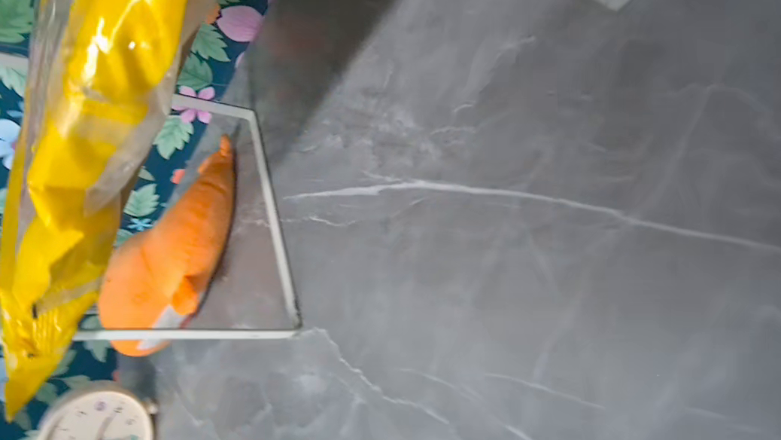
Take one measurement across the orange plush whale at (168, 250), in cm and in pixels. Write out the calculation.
Actual size ≈ 16.8 cm
Opposite edges: (135, 328), (208, 158)
Size in pixels = √((208 − 135)² + (328 − 158)²) = 185 px
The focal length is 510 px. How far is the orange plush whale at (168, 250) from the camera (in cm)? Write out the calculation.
Distance = focal length × actual size ÷ size in pixels = 510 × 16.8 ÷ 185 = 46.3 cm
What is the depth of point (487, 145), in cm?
24.7
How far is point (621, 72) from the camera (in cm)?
19.8
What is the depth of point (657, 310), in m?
0.178
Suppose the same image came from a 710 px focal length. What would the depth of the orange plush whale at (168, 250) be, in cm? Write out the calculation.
Distance = focal length × actual size ÷ size in pixels = 710 × 16.8 ÷ 185 = 64.5 cm
